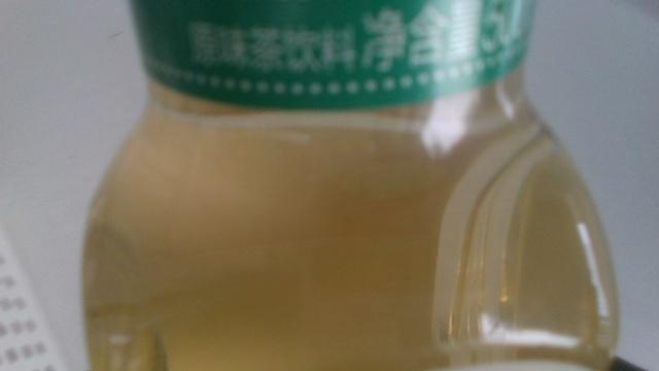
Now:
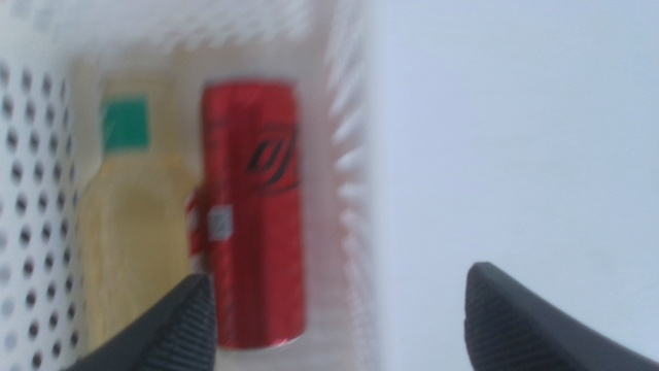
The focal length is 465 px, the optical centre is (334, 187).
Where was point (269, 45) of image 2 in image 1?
out of view
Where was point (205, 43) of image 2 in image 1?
out of view
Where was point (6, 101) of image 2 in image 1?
out of view
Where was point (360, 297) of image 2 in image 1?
out of view
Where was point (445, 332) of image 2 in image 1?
out of view
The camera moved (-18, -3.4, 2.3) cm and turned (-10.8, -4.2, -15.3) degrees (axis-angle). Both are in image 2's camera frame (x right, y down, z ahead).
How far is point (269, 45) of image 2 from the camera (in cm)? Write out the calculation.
Same point in image 1: out of view, so can't triangulate
Depth ≈ 29.6 cm
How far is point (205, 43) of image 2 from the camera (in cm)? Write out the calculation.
Same point in image 1: out of view, so can't triangulate
Depth ≈ 28.9 cm
